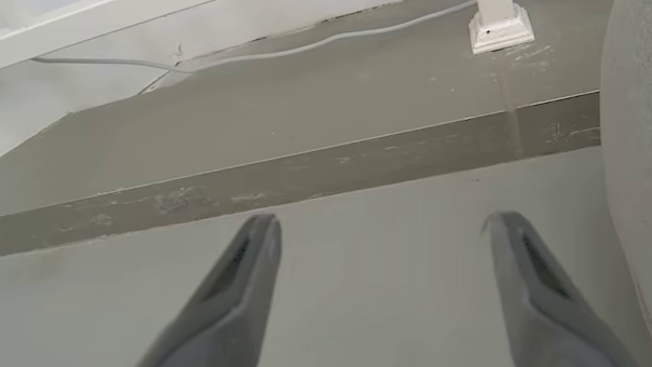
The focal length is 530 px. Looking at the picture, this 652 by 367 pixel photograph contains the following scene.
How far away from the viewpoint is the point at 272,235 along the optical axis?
0.10m

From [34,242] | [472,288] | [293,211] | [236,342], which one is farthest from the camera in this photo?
[34,242]

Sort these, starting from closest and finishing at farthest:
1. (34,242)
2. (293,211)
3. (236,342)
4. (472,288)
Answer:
1. (236,342)
2. (472,288)
3. (293,211)
4. (34,242)

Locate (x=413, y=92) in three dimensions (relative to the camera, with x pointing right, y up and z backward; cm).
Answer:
(10.3, 10.6, -61.2)

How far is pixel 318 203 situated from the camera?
0.65m

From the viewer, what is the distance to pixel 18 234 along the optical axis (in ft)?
2.60

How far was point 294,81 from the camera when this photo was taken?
73.5 cm

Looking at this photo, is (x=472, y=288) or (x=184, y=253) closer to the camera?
(x=472, y=288)

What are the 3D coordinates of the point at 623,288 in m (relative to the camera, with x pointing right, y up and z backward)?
(0.251, -0.089, -0.427)

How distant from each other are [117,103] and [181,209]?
1.027 feet

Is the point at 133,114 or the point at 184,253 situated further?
the point at 133,114

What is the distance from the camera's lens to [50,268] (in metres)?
0.77

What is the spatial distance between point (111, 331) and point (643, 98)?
1.960 ft

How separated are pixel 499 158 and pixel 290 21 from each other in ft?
1.57

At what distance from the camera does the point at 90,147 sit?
32.47 inches

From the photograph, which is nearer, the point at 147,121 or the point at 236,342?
the point at 236,342

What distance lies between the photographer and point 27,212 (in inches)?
29.79

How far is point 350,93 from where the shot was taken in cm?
66.2

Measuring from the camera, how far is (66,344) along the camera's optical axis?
0.64 meters

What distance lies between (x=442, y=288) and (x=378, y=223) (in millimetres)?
117

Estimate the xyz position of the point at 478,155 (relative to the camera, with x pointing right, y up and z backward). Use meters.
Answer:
(0.169, 0.030, -0.573)

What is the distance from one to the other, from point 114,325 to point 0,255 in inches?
12.87

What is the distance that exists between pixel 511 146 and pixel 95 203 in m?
0.54
